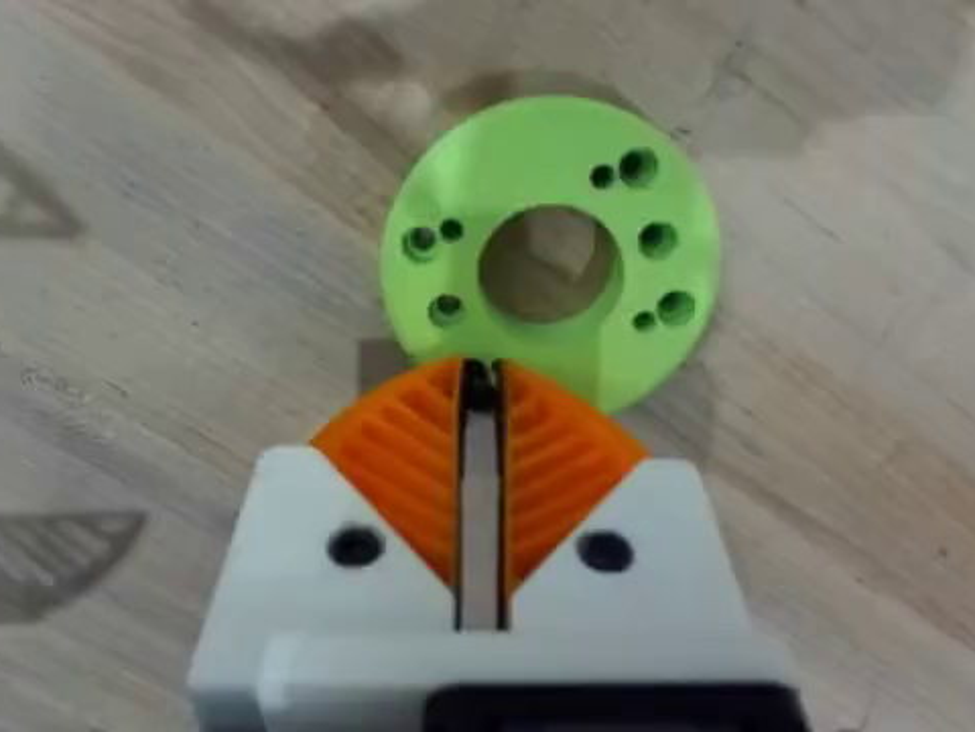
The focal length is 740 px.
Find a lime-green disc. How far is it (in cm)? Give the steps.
Position in the image: (551, 151)
Opposite edges: (397, 200), (718, 287)
Size in pixels = √((718 - 397)² + (287 - 200)²) = 333 px
Real size ≈ 8.8 cm
Depth = focal length × real size / size in pixels = 740 × 8.8 / 333 = 19.6 cm
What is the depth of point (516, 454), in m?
0.164
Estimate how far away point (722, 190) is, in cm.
20.7
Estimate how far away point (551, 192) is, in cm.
18.8
